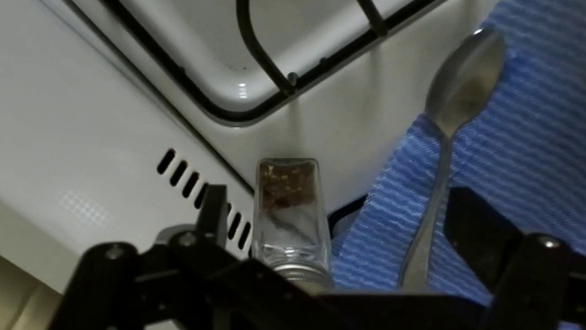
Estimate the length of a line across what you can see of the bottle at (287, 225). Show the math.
Actual size ≈ 4.2 cm
Endpoints: (254, 228), (327, 223)
Size in the image = √((327 - 254)² + (228 - 223)²) = 73 px
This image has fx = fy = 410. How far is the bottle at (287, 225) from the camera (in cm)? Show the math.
Depth = focal length × actual size / size in the image = 410 × 4.2 / 73 = 23.6 cm
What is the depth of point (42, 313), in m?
0.257
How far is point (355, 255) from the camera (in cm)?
28.5
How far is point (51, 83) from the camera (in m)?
0.205
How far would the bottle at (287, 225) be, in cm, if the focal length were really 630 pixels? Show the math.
Depth = focal length × actual size / size in the image = 630 × 4.2 / 73 = 36.2 cm
